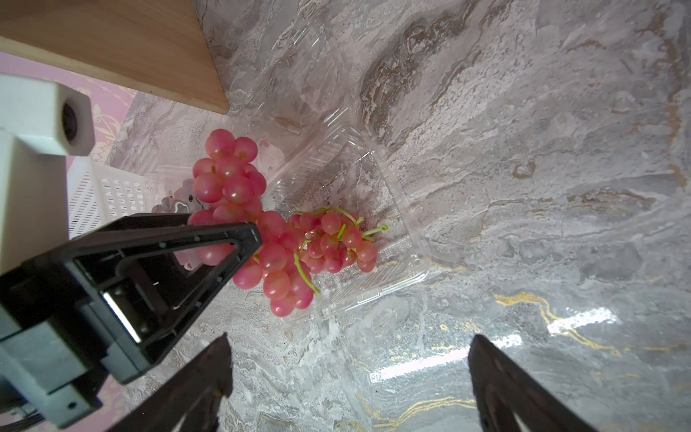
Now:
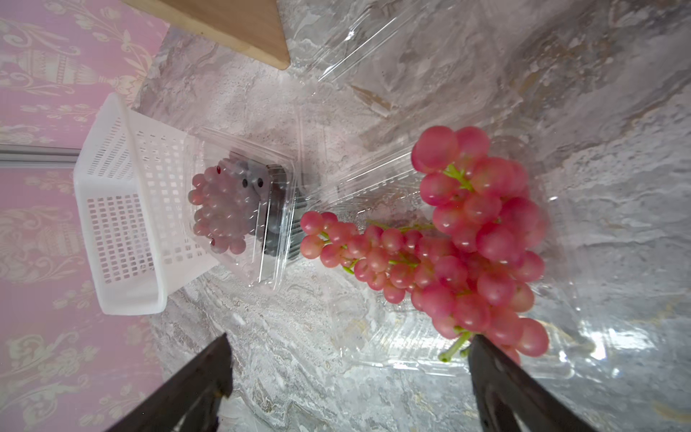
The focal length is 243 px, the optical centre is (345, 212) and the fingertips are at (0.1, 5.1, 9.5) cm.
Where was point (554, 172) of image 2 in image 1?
[403, 147]
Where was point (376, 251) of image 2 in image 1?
[299, 234]
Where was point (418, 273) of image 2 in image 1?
[322, 242]
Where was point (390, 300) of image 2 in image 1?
[314, 271]
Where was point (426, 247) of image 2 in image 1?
[328, 220]
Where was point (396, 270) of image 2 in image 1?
[311, 241]
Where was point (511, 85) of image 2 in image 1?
[368, 96]
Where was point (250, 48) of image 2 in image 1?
[192, 99]
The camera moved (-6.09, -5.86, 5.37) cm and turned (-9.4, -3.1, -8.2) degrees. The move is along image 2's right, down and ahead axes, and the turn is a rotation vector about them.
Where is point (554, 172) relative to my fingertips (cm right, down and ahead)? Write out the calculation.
Same point in image 1: (403, 147)
Lens distortion: small
Without the rotation = (403, 147) rotated by (9.4, 3.1, 8.2) degrees = (433, 111)
Shift in x = 433 − 554 = -121 px
Pixels from centre = 433 − 345 = 88 px
Depth = (focal length × move right − pixels from centre × move ahead) / shift = (243 × (-6.09) − 88 × 5.37) / (-121) = (-1479.87 − 472.56) / (-121) = -1952.43 / (-121) = 16.1 cm
Right of the camera ≈ 13.9 cm
Down from the camera ≈ -2.4 cm
Offset = (right, down, depth) − fingertips = (13.9, -2.4, 16.1) − (0.1, 5.1, 9.5) = (13.8, -7.5, 6.6) cm
Is that point where the fingertips would close? no
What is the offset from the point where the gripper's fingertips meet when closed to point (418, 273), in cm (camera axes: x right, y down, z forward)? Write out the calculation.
Same point in image 1: (322, 242)
Lens distortion: small
Without the rotation = (322, 242) rotated by (9.4, 3.1, 8.2) degrees = (334, 199)
Shift in x = 334 − 418 = -84 px
Pixels from centre = 334 − 345 = -11 px
Depth = (focal length × move right − pixels from centre × move ahead) / shift = (243 × (-6.09) − (-11) × 5.37) / (-84) = (-1479.87 − (-59.07)) / (-84) = -1420.8 / (-84) = 16.9 cm
Right of the camera ≈ 5.1 cm
Down from the camera ≈ 4.0 cm
Offset = (right, down, depth) − fingertips = (5.1, 4.0, 16.9) − (0.1, 5.1, 9.5) = (5.0, -1.1, 7.4) cm
Is that point where the fingertips would close? no
